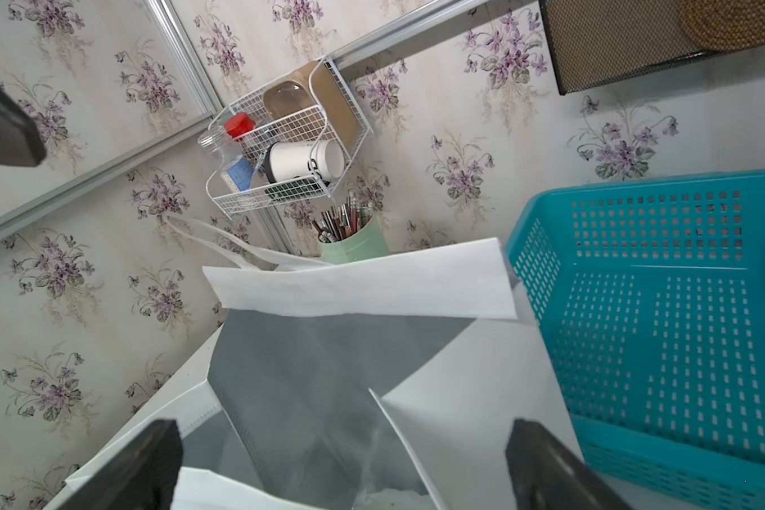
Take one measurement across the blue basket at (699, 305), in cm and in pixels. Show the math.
True size ≈ 32.8 cm
Edges: (680, 177), (710, 508)
Size in pixels = √((710 - 680)² + (508 - 177)²) = 332 px
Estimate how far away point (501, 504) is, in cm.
16.7
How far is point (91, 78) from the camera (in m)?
0.742
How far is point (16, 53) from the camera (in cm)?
65.9
